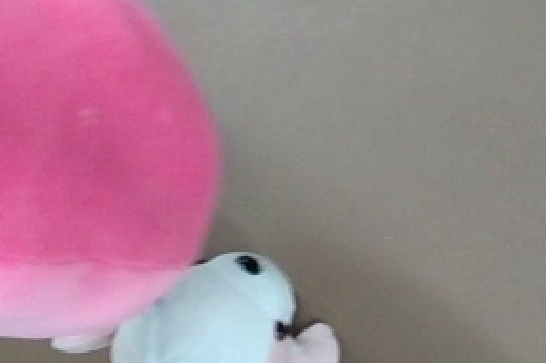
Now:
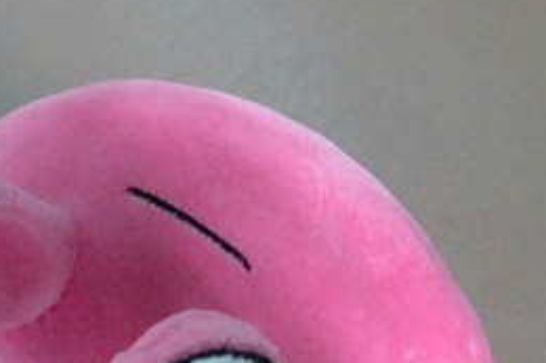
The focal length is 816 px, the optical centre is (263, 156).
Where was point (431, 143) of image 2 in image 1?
out of view
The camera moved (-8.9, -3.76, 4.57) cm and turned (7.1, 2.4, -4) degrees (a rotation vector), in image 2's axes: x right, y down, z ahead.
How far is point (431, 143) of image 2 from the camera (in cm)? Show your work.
Match in image 1: out of view, so can't triangulate
Depth ~ 58.6 cm
